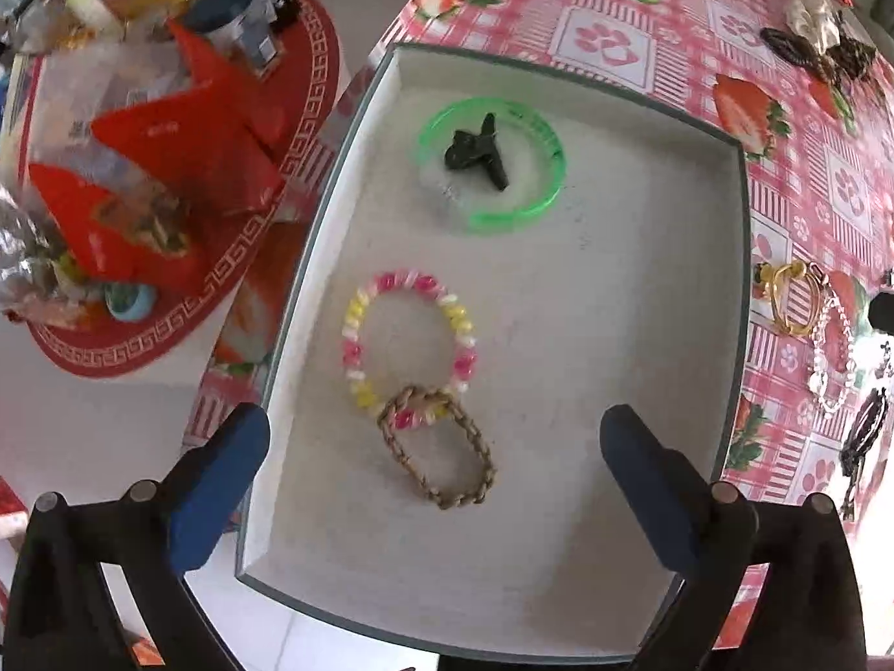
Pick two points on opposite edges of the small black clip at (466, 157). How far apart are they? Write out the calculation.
Real size: about 2.9 cm
Endpoints: (444, 162), (499, 150)
Apparent size = sqrt((499 - 444)^2 + (162 - 150)^2) = 56 px
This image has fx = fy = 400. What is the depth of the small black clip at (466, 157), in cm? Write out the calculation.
Distance = focal length * real size / apparent size = 400 * 2.9 / 56 = 20.7 cm
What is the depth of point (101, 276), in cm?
25.9
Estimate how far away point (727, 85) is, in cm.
21.8
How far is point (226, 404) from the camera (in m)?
0.18
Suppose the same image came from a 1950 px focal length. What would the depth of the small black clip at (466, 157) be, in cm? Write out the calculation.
Distance = focal length * real size / apparent size = 1950 * 2.9 / 56 = 101.0 cm
